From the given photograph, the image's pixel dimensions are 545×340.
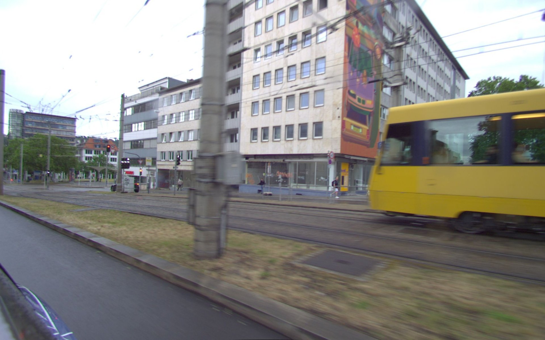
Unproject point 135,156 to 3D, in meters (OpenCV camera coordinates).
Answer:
(-23.47, -2.15, 50.00)

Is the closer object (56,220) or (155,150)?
(56,220)

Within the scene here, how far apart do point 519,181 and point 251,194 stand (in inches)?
1013

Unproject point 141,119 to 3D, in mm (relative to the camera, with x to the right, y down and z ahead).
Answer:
(-21880, -8350, 49013)

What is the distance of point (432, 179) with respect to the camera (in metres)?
7.41

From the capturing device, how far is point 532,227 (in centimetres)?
635

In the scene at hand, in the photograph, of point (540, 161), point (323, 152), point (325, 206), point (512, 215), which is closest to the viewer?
point (540, 161)

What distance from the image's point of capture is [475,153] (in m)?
6.81

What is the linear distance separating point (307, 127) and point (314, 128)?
1.92 feet

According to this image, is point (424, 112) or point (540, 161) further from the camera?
point (424, 112)

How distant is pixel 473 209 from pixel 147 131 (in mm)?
48401

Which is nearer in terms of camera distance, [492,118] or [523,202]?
[523,202]

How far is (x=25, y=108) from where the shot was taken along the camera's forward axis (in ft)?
78.2

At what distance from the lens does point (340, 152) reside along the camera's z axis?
75.7ft

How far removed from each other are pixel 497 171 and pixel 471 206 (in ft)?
3.19

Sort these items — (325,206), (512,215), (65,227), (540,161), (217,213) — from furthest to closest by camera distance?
1. (325,206)
2. (217,213)
3. (65,227)
4. (512,215)
5. (540,161)

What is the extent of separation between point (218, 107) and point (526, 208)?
6.97m

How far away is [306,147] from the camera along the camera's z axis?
2531 cm

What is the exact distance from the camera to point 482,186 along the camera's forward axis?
6.74 metres

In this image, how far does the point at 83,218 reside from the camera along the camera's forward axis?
29.6 feet

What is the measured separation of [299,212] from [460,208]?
19.6 ft

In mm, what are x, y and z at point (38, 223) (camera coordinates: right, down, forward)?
(-7066, 1638, 8713)

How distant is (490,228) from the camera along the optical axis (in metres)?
7.03
